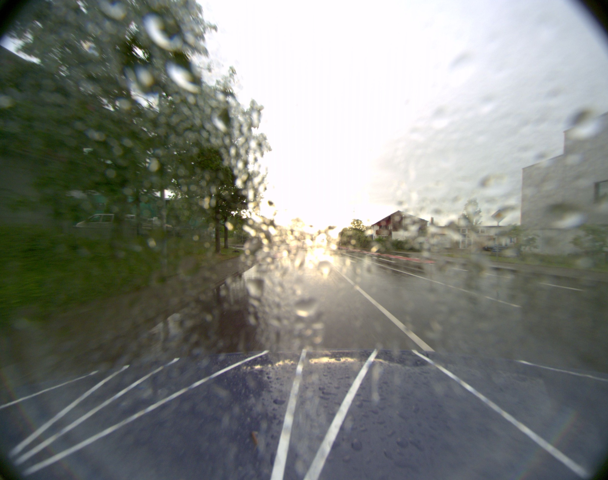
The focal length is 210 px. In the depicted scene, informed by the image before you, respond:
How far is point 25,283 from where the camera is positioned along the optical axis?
4.65 meters

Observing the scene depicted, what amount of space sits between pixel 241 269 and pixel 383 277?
6.96m

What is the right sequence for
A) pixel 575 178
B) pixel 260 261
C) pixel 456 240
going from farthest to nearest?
pixel 456 240 > pixel 575 178 > pixel 260 261

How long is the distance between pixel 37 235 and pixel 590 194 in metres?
29.3

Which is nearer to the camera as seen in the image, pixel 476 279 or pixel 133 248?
pixel 133 248

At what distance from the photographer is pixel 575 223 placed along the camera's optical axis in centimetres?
1588

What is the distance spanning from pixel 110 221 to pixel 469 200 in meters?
28.8

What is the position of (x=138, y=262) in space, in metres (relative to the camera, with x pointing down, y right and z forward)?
(0.91, -7.38, 9.47)

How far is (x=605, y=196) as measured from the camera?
1426 centimetres

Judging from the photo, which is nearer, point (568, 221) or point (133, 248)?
point (133, 248)

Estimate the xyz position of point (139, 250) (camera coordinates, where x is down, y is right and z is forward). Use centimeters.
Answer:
(43, -840, 1082)

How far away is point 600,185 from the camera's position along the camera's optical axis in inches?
654

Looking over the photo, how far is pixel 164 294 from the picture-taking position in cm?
625

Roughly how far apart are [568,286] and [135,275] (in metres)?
14.2

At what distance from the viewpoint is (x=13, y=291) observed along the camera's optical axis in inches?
158

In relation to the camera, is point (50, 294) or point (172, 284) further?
point (172, 284)

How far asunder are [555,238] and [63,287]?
119 ft

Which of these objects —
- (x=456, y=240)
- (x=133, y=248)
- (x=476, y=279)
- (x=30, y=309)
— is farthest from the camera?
(x=456, y=240)

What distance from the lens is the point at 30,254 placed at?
18.1ft

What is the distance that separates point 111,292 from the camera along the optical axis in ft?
18.4

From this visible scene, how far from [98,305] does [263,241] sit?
4371 centimetres

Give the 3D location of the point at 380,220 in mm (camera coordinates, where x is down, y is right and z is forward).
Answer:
(-5669, 19681, 56112)

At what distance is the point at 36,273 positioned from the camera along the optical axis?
5142mm
